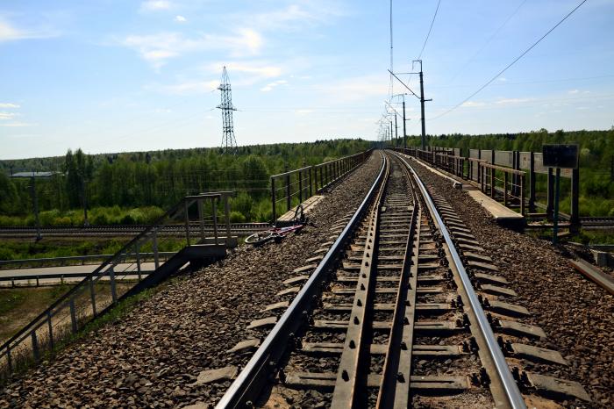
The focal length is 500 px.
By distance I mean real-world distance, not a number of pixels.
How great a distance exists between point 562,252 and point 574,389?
216 inches

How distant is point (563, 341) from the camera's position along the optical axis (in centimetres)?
430

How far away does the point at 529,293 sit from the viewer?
5.65m

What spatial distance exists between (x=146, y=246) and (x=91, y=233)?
20.9 ft

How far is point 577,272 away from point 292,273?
3.88 metres

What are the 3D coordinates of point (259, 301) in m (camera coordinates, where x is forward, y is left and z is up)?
(5.79, 0.55, -1.11)

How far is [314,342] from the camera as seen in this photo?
4379mm

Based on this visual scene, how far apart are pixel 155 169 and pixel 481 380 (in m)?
74.3

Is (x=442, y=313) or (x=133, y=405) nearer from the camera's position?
(x=133, y=405)

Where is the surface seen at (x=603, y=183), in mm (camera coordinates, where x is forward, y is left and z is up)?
(45594, -26775, 1864)

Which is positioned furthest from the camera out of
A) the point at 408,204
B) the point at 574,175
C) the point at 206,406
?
the point at 408,204

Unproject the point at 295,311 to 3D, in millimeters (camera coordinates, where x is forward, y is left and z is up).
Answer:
(4910, 115, -1038)

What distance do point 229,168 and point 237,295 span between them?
62.9 meters

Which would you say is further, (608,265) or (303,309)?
(608,265)

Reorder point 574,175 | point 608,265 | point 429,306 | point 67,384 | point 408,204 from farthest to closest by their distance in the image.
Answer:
point 408,204 → point 574,175 → point 608,265 → point 429,306 → point 67,384

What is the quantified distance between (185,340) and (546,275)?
4590 millimetres

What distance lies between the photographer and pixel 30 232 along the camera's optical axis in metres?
40.9

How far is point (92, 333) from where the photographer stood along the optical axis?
20.8ft

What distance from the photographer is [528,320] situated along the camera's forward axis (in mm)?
4746

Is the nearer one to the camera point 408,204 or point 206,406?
point 206,406

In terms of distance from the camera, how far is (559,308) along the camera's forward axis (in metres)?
5.15

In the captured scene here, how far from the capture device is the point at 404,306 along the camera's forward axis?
512 cm

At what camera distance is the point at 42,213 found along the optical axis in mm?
57219
